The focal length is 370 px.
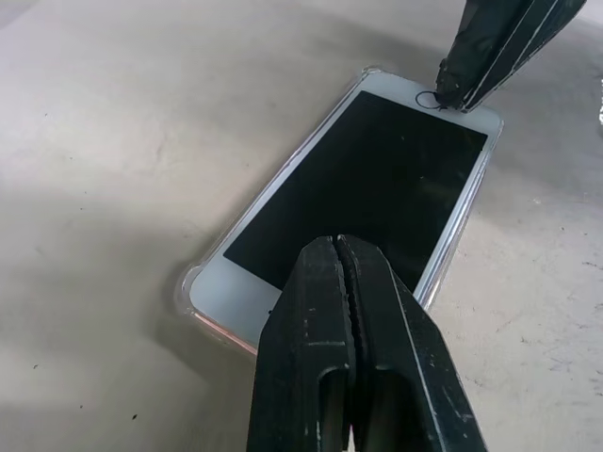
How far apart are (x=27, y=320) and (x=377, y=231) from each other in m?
0.099

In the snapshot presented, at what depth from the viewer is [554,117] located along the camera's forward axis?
6.25 inches

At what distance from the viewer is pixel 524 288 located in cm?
11.6

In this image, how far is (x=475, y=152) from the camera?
0.135m

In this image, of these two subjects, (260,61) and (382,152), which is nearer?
(382,152)

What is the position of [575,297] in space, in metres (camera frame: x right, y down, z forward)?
(0.087, 0.022, 0.116)

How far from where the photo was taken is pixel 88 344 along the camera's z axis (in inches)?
3.66

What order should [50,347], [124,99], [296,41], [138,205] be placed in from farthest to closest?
[296,41] > [124,99] > [138,205] > [50,347]

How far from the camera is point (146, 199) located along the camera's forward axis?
4.62 inches

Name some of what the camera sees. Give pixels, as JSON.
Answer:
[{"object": "clear plastic phone case", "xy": [187, 284]}]

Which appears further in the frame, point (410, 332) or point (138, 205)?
point (138, 205)

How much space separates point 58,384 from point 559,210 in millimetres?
164

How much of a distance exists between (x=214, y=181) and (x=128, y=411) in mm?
71

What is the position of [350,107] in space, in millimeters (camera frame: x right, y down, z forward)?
(19, -47, 146)

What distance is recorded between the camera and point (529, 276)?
0.387 feet

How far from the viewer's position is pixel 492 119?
0.145 meters

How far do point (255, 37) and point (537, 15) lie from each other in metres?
0.110

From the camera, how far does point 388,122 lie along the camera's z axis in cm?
14.2
